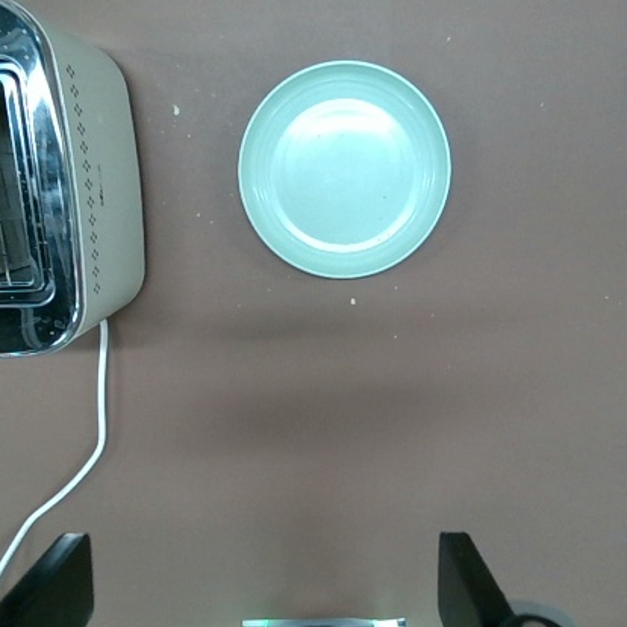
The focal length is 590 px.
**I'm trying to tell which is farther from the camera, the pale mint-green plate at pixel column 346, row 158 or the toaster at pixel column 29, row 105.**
the pale mint-green plate

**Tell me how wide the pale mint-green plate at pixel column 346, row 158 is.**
0.198 m

